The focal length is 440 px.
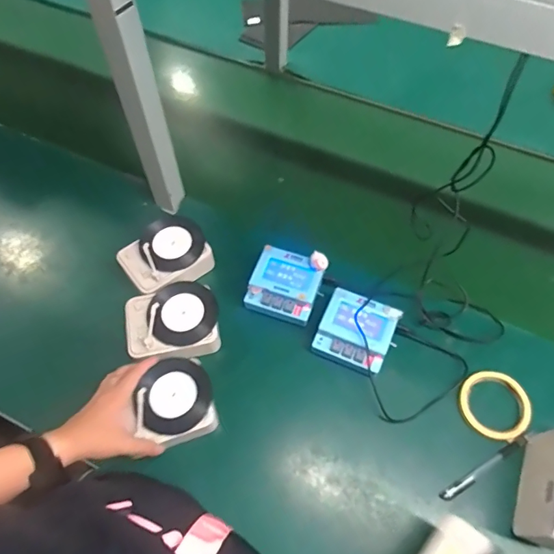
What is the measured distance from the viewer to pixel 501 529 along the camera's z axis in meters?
0.541

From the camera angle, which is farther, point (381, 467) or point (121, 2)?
point (381, 467)

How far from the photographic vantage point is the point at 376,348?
616 mm

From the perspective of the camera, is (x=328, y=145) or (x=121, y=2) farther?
(x=328, y=145)

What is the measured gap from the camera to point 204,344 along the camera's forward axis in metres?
0.631

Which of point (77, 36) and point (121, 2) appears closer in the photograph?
point (121, 2)

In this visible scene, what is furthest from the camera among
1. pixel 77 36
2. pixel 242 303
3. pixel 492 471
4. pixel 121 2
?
pixel 77 36

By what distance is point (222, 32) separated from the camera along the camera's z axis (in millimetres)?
1286

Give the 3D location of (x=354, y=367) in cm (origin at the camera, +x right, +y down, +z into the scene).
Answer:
(11.1, 13.0, 62.8)

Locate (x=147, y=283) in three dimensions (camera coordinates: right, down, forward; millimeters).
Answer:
(-197, 11, 676)

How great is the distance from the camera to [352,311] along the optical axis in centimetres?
64.8

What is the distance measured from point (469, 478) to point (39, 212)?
3.836ft

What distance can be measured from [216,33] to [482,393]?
1.184 meters

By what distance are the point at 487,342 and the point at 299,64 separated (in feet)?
2.335

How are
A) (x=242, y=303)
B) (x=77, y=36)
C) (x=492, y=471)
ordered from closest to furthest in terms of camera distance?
1. (x=492, y=471)
2. (x=242, y=303)
3. (x=77, y=36)

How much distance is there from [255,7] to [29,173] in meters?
0.687

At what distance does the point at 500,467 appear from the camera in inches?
22.66

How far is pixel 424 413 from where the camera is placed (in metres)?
0.614

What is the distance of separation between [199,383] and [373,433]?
0.815ft

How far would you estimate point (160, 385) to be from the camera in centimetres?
59.1

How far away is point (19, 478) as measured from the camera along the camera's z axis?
17.84 inches

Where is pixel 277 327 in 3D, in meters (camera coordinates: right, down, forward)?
(0.002, 0.077, 0.673)

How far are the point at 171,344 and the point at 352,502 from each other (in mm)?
321
